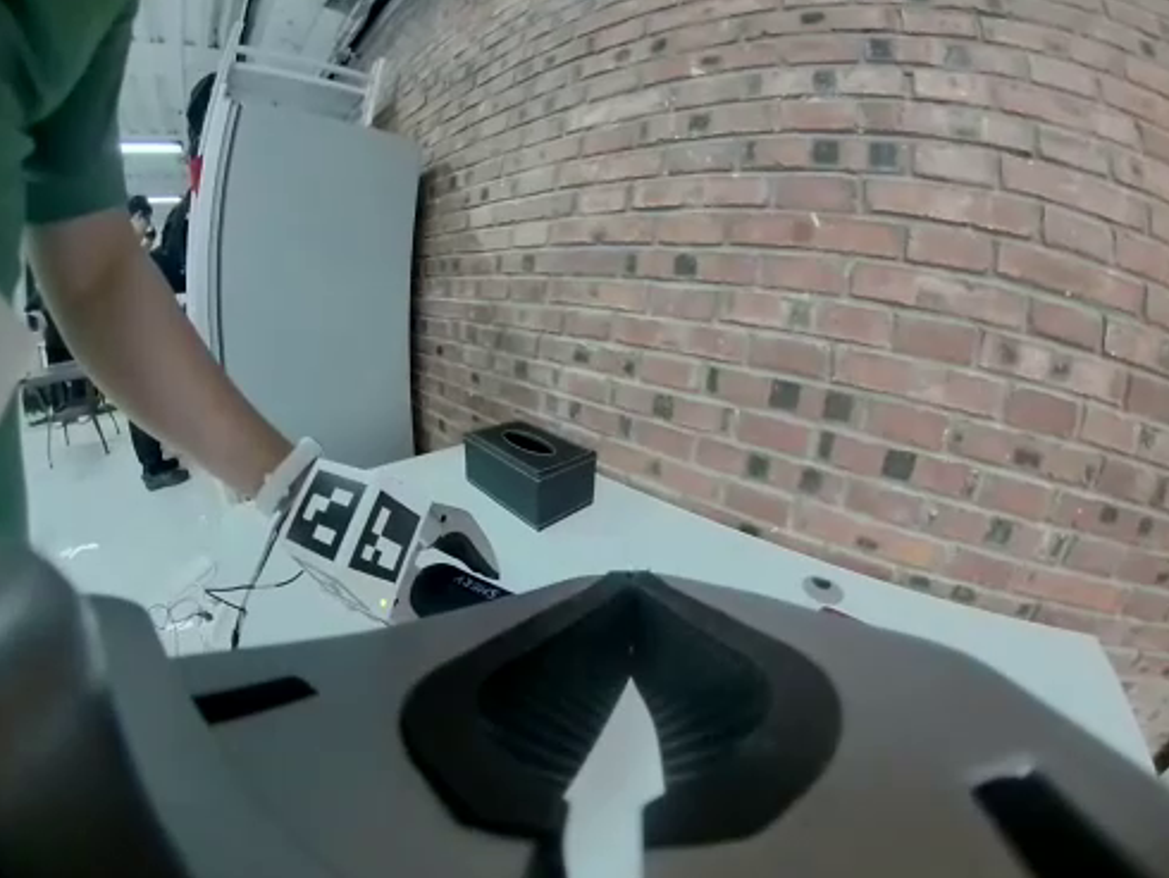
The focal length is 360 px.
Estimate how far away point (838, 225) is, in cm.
42.4
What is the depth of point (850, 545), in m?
0.477
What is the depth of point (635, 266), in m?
0.599
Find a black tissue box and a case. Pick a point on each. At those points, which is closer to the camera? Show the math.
Black tissue box: at (528, 468), depth ≈ 49.2 cm
Case: at (456, 585), depth ≈ 30.4 cm
Compare the depths: 30.4 < 49.2
Answer: case
